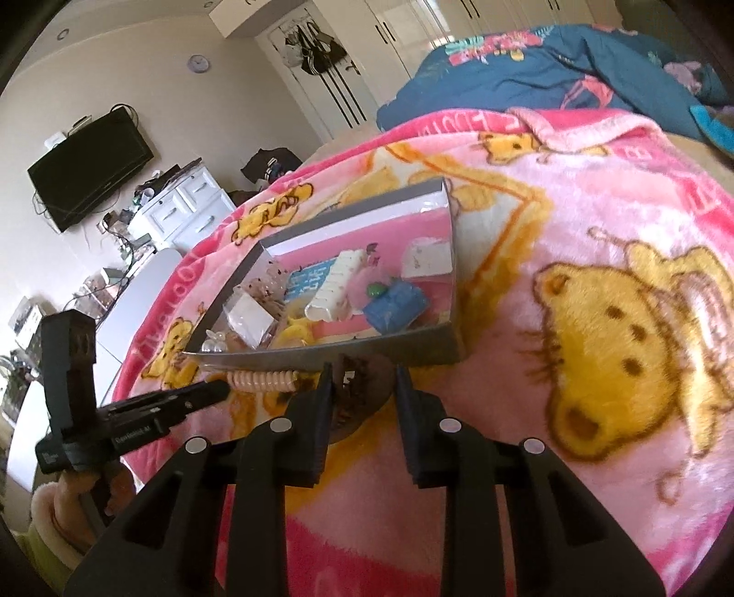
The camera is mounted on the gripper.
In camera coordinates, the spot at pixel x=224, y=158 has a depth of 186.5 centimetres.
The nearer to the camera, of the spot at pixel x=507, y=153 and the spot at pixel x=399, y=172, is the spot at pixel x=507, y=153.
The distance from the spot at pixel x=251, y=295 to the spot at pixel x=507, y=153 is 41.6 centimetres.
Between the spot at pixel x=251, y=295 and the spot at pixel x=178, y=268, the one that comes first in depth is the spot at pixel x=251, y=295.
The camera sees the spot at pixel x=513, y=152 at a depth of 34.0 centimetres.
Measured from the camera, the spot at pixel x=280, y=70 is 241.5 centimetres away.
